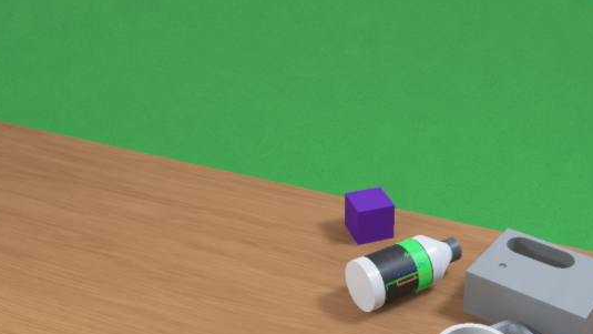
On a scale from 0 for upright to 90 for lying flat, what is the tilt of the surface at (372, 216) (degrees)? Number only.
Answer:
0
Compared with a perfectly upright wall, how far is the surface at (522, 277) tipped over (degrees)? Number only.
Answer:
90
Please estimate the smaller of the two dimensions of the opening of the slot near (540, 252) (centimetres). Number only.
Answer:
3.7
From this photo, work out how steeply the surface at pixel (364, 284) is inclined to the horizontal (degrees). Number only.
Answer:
90
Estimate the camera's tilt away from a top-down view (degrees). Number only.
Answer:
61
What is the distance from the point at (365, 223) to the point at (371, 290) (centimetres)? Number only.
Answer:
15.6
